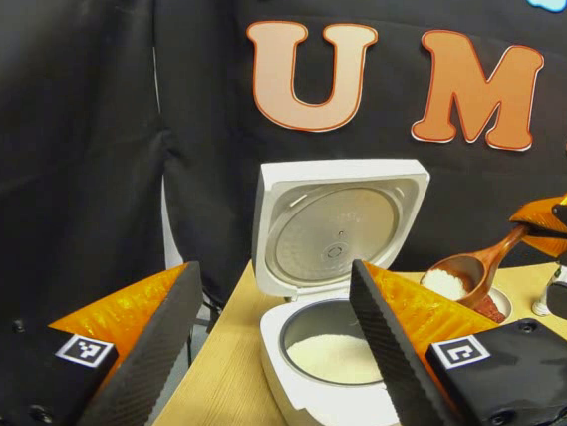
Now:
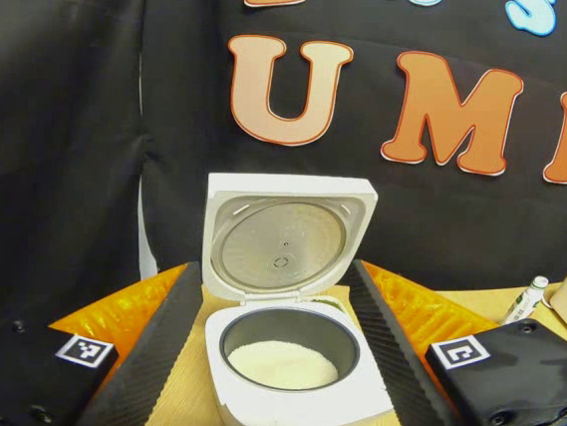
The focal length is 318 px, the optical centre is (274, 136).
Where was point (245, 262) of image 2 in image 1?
[298, 255]
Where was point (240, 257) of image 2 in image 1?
[294, 251]
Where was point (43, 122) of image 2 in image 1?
[60, 123]
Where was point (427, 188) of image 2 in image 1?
[458, 166]
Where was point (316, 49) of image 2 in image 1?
[339, 32]
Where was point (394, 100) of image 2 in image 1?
[420, 79]
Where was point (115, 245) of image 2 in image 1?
[141, 249]
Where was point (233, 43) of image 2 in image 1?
[252, 30]
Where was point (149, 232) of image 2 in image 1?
[176, 233]
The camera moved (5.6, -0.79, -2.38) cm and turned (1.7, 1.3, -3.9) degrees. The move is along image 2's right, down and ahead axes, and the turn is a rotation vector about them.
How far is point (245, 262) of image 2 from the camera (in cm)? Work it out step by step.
Same point in image 1: (298, 255)
Lens distortion: too large to triangulate
Estimated depth ≈ 43.7 cm
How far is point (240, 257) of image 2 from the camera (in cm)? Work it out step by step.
Same point in image 1: (294, 251)
Lens distortion: too large to triangulate
Estimated depth ≈ 43.0 cm
